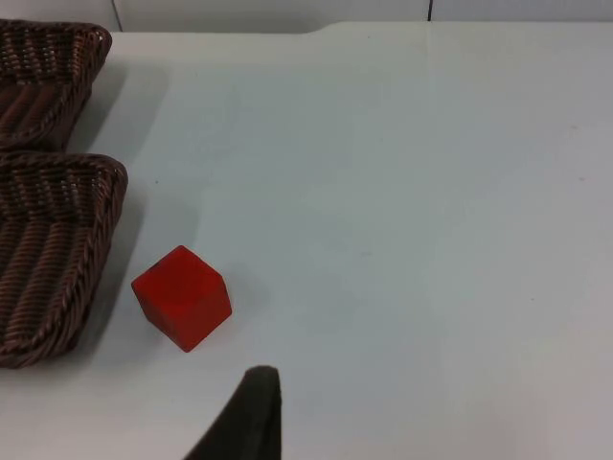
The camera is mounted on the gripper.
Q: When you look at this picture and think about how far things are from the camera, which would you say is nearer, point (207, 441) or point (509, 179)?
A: point (207, 441)
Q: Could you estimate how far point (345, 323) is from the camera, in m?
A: Estimated at 0.450 metres.
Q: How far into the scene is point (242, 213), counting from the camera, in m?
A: About 0.529 metres from the camera.
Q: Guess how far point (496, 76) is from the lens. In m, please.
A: Somewhere near 0.645 metres.
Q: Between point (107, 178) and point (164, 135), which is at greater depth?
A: Point (164, 135) is farther.
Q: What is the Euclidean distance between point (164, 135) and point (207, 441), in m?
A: Estimated: 0.555 metres.
